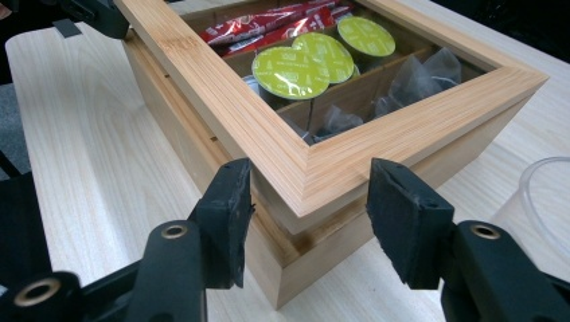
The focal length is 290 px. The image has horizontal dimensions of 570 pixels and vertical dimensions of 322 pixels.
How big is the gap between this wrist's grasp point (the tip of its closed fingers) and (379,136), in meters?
0.04

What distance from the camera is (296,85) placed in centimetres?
18.9

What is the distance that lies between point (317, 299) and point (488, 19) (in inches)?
79.05

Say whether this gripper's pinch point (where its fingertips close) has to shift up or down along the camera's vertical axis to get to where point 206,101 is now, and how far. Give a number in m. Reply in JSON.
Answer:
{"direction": "up", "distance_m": 0.034}

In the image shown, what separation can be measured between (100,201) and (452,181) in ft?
0.93

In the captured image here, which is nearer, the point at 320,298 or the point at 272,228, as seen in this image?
the point at 272,228

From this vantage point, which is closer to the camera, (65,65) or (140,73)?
(140,73)

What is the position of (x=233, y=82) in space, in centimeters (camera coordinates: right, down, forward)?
(-2.7, -4.2, 15.5)

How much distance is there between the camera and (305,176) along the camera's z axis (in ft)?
0.33

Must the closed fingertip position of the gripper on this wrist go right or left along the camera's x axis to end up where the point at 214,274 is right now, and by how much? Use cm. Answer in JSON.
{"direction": "left", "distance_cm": 2.6}

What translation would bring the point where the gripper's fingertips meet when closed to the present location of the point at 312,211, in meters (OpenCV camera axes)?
(0.000, 0.009, -0.021)

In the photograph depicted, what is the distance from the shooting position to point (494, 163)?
0.873 ft

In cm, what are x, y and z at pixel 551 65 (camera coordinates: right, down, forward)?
(35.7, -12.8, 38.8)

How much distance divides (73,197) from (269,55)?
180mm

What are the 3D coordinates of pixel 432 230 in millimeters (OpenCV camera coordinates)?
(35, 17, 69)

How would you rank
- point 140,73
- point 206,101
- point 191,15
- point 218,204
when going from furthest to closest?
point 191,15 > point 140,73 > point 206,101 > point 218,204

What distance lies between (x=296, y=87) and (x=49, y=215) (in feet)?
0.64

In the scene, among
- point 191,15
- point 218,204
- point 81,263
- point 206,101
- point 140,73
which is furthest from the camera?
point 191,15

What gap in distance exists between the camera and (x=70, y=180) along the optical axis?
22.7cm

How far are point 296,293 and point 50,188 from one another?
0.20m

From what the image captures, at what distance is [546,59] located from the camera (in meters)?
0.40

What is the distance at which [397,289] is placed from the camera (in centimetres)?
18.9

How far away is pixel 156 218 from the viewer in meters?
0.21

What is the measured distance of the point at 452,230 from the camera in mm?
68

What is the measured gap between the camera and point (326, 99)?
19.9cm

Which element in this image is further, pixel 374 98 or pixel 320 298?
pixel 374 98
